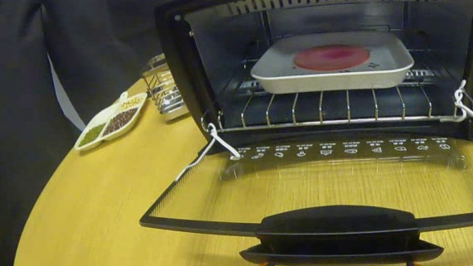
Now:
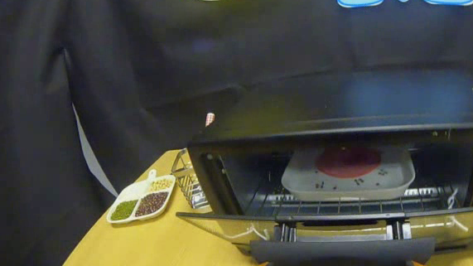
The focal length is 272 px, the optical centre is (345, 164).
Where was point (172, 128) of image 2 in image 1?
[145, 52]
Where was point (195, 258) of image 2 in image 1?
[159, 165]
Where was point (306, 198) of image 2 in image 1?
[284, 88]
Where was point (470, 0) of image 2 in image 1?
out of view
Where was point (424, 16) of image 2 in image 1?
out of view
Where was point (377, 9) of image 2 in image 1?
out of view
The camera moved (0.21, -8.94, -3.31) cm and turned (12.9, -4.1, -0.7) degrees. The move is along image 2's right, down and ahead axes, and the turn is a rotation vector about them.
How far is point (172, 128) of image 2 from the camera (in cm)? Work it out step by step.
In image 1: (145, 52)
Lens distortion: too large to triangulate
Depth by eye: about 65.8 cm
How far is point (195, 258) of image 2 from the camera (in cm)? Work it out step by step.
In image 1: (159, 165)
Lens distortion: too large to triangulate
Depth by eye: about 31.8 cm
